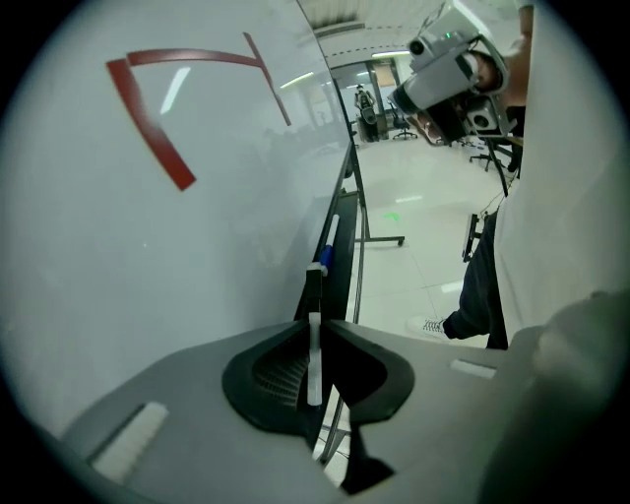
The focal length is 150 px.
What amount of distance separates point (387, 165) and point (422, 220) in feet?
4.907

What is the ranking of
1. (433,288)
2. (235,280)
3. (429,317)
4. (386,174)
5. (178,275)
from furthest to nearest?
(386,174), (433,288), (429,317), (235,280), (178,275)

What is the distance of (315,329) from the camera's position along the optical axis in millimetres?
104

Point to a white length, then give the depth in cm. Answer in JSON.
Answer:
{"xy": [334, 228], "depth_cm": 21.0}

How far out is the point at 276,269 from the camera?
11.6cm

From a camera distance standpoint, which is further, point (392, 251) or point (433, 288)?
point (392, 251)

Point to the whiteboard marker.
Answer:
(313, 366)

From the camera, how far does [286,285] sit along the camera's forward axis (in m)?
0.128

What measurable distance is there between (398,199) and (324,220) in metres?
1.644

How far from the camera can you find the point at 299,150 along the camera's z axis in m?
0.159

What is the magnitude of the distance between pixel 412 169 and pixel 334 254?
251.7 centimetres

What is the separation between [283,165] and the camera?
0.427 ft

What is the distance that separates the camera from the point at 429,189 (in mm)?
1445

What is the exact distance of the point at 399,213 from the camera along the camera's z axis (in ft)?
4.407

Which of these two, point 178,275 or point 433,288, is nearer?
point 178,275

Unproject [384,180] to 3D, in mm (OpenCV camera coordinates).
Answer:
(954, -937, 1844)

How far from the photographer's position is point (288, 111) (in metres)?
0.136

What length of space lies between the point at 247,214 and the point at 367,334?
0.350ft

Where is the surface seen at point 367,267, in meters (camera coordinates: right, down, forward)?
(0.382, 0.141, 1.046)
